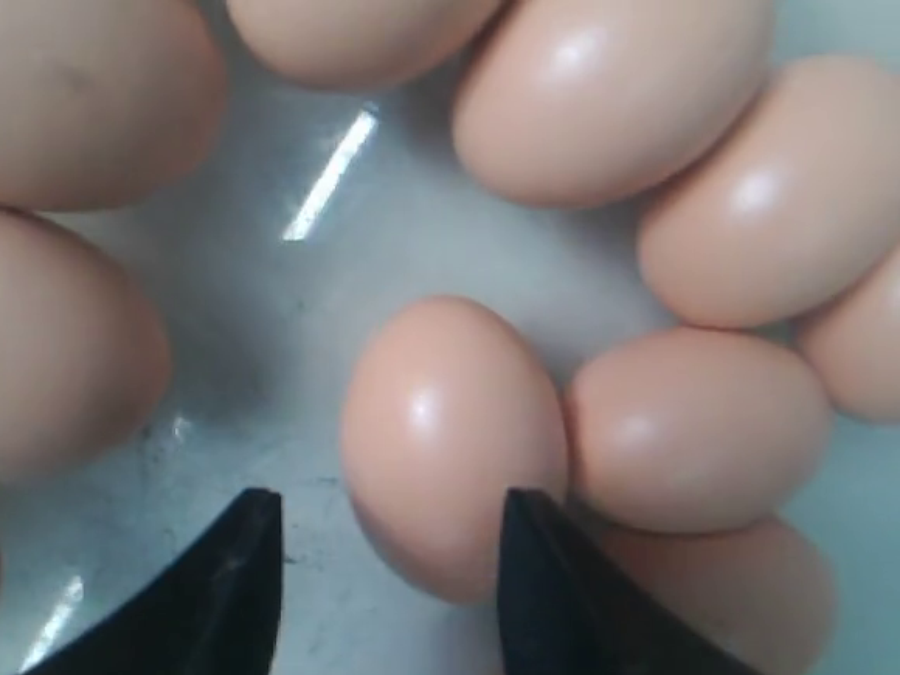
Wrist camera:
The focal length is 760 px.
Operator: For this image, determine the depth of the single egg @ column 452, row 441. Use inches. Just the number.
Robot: 5
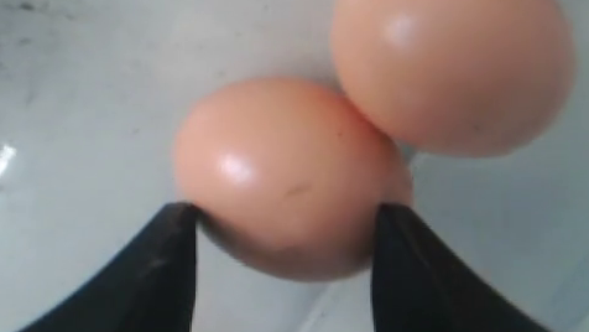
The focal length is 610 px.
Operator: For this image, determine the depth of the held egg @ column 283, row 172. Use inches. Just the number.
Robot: 4
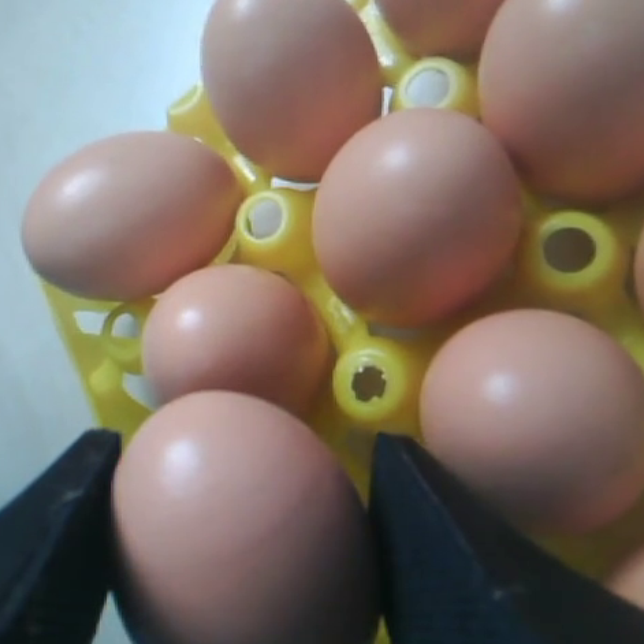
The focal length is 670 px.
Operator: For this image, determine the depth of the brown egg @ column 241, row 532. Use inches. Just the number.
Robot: 4
